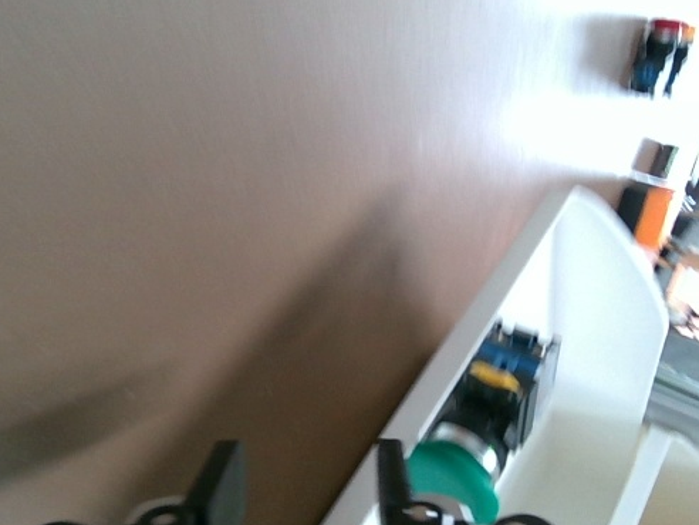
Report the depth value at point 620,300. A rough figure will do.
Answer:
36 cm
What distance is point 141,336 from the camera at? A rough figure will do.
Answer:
19 cm
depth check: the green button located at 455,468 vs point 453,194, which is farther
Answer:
point 453,194
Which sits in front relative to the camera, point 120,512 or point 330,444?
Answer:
point 120,512
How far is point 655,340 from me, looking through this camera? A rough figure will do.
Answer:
37 cm
